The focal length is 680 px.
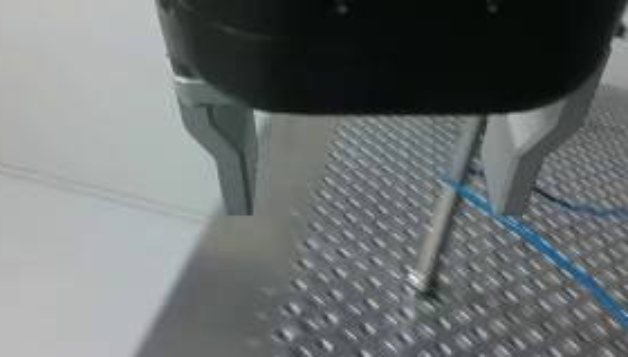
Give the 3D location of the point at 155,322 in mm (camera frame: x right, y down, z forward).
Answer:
(-75, 68, 328)

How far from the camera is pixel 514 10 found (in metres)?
0.080

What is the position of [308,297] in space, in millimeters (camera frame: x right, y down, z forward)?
(-3, 63, 365)

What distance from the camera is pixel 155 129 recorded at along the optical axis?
1.463m

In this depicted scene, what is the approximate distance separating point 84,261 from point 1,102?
1.333 ft

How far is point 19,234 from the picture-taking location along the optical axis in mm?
1425

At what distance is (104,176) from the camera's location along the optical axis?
1544 mm

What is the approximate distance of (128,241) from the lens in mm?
1472

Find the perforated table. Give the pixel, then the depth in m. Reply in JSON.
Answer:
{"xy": [514, 346], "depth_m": 0.366}

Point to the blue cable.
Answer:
[582, 272]

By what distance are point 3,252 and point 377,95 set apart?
1436 millimetres

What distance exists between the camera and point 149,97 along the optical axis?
4.673 feet

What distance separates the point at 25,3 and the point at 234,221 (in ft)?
3.772

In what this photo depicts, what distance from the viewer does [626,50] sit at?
3.970 ft

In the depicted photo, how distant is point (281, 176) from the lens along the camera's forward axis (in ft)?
1.544

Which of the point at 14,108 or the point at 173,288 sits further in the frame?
the point at 14,108

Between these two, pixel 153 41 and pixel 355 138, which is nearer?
pixel 355 138

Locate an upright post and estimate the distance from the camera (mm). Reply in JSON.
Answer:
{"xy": [438, 221], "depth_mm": 372}

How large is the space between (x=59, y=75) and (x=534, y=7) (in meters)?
1.476

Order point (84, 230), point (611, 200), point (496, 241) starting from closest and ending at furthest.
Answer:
point (496, 241) → point (611, 200) → point (84, 230)
